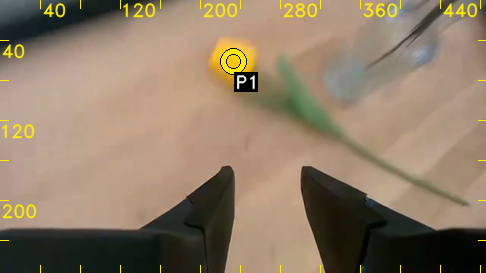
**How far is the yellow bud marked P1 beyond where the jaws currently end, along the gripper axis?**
Roughly 138mm.

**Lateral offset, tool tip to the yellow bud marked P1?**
21mm left to line up with the yellow bud marked P1.

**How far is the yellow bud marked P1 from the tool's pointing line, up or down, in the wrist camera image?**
Estimate: 45mm up.

